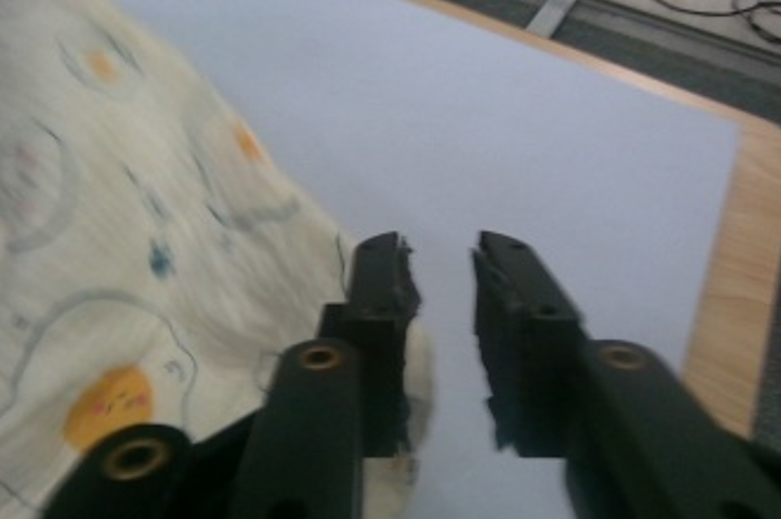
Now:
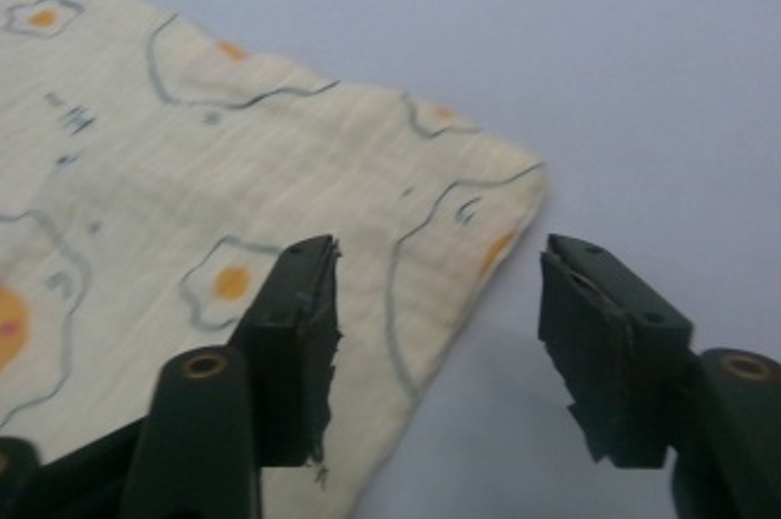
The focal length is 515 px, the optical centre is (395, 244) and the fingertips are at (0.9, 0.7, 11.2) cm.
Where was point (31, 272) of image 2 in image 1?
[155, 357]
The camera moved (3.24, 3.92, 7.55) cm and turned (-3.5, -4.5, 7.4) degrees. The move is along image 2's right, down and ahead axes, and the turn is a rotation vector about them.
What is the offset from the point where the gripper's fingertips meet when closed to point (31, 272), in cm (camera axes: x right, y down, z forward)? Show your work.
Same point in image 1: (155, 357)
Lens distortion: small
Without the rotation = (155, 357) rotated by (3.5, 4.5, -7.4) degrees = (219, 347)
Parallax in x = 219 - 31 = 188 px
Pixels from centre = 219 - 395 = -176 px
Depth = (focal length * move right - pixels from centre * move ahead) / parallax = (515 * 3.24 - (-176) * 7.55) / 188 = (1668.6 - (-1328.8)) / 188 = 2997.4 / 188 = 15.9 cm
Right of the camera = (x - centre x) * depth / focal length = (31 - 395) * 15.9 / 515 = -11.2 cm
Down from the camera = (y - centre y) * depth / focal length = (272 - 244) * 15.9 / 515 = 0.9 cm
Offset = (right, down, depth) - fingertips = (-11.2, 0.9, 15.9) - (0.9, 0.7, 11.2) = (-12.1, 0.2, 4.7) cm
Would closing now pinch that exact spot? no
